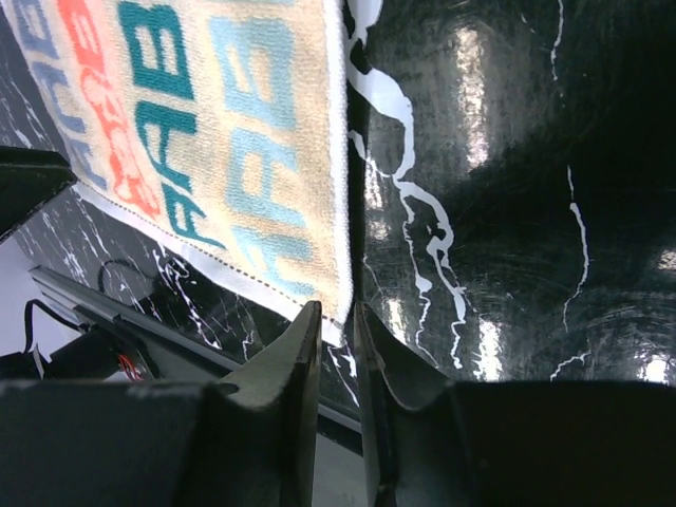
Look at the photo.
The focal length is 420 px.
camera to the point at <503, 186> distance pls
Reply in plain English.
The z-distance from the camera to the point at <503, 186> is 12.1 cm.

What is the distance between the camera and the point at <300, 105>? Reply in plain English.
The depth of the point at <300, 105> is 13.9 cm.

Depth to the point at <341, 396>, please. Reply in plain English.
Along the camera's viewing axis, the point at <341, 396> is 24.2 cm out.

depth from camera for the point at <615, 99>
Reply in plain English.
From where the picture was taken, the point at <615, 99> is about 9.5 cm away.

